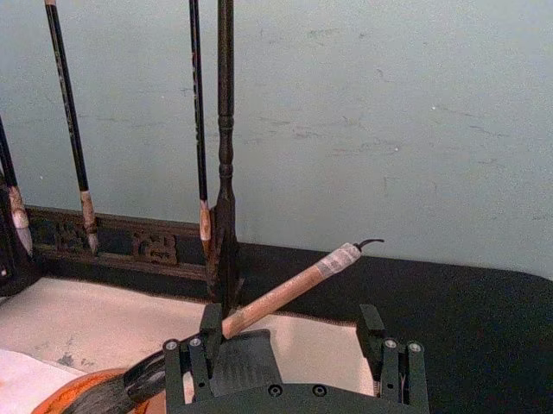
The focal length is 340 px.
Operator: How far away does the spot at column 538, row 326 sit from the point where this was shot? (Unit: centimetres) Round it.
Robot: About 35 centimetres
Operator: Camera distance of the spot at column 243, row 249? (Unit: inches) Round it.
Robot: About 20 inches
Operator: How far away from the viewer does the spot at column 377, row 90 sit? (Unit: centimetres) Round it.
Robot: About 41 centimetres
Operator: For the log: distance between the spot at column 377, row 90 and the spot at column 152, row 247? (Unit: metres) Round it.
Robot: About 0.31 metres
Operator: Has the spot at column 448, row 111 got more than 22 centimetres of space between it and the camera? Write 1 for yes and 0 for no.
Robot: 1
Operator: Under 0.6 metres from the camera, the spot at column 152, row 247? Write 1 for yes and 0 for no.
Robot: 1
